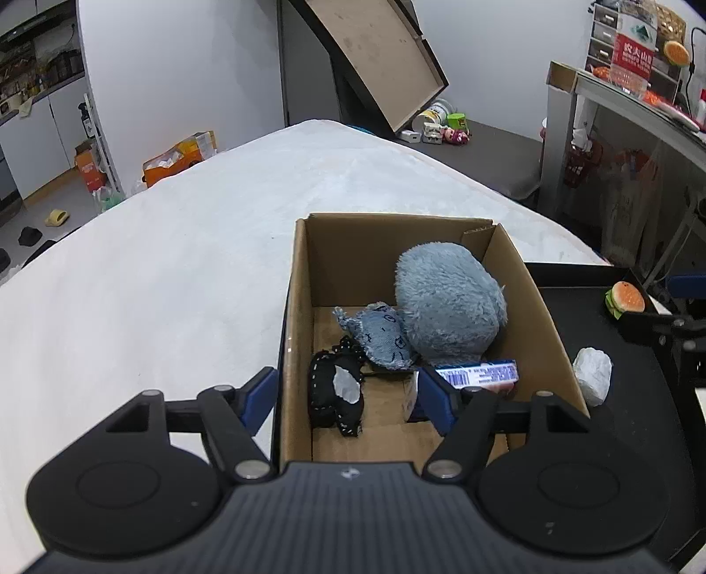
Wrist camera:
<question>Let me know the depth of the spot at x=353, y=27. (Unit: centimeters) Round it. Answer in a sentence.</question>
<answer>The range from the camera to the spot at x=353, y=27 is 57cm.</answer>
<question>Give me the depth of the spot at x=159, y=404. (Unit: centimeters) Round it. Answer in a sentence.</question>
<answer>From where the picture was taken, the spot at x=159, y=404 is about 8cm away.</answer>
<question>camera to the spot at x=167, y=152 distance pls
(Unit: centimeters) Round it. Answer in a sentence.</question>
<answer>The distance between the lens and the spot at x=167, y=152 is 106cm.</answer>
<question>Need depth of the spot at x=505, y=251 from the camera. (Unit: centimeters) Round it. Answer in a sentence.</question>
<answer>The picture puts the spot at x=505, y=251 at a depth of 22cm.</answer>
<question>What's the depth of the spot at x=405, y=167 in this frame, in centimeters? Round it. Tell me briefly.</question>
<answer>The spot at x=405, y=167 sits 49cm from the camera.</answer>
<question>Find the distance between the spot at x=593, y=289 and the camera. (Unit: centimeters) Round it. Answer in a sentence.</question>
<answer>The distance between the lens and the spot at x=593, y=289 is 32cm.</answer>
